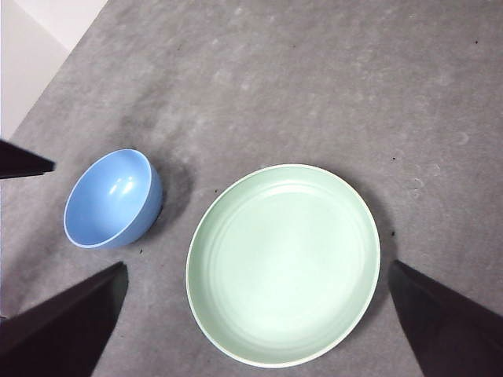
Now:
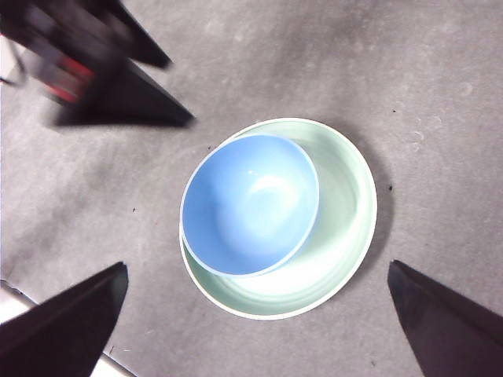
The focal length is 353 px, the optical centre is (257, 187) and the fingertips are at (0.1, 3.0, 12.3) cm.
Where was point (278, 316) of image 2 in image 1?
[284, 364]
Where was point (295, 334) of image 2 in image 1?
out of view
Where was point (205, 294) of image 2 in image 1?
[210, 340]
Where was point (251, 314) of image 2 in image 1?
[256, 361]
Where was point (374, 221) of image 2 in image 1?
[378, 267]
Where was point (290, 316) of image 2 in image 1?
[296, 365]
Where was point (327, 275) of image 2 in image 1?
[334, 320]
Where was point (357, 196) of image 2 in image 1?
[361, 241]
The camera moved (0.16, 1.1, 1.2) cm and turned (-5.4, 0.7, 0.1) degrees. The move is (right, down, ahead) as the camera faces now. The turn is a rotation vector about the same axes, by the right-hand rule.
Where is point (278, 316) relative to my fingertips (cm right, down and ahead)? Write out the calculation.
In image 1: (284, 364)
Lens distortion: small
Corrected for the turn = (284, 364) rotated by (5.4, -0.7, -0.1) degrees = (279, 324)
Shift in y = 324 − 316 = 8 px, too small to triangulate
Depth ≈ 30.1 cm
Right of the camera = (x − centre x) × depth / focal length = (278 − 257) × 30.1 / 353 = 1.8 cm
Down from the camera = (y − centre y) × depth / focal length = (316 − 187) × 30.1 / 353 = 11.0 cm
Offset = (right, down, depth) − fingertips = (1.8, 11.0, 30.1) − (0.1, 3.0, 12.3) = (1.7, 8.0, 17.8) cm
Is that point where the fingertips would close? no
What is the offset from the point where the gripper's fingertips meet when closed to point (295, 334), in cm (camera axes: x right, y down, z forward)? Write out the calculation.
In image 1: out of view, so can't triangulate
Depth ≈ 31.1 cm
Right of the camera = (x − centre x) × depth / focal length = (295 − 257) × 31.1 / 353 = 3.3 cm
Down from the camera = (y − centre y) × depth / focal length = (334 − 187) × 31.1 / 353 = 13.0 cm
Offset = (right, down, depth) − fingertips = (3.3, 13.0, 31.1) − (0.1, 3.0, 12.3) = (3.2, 10.0, 18.8) cm
Is that point where the fingertips would close? no
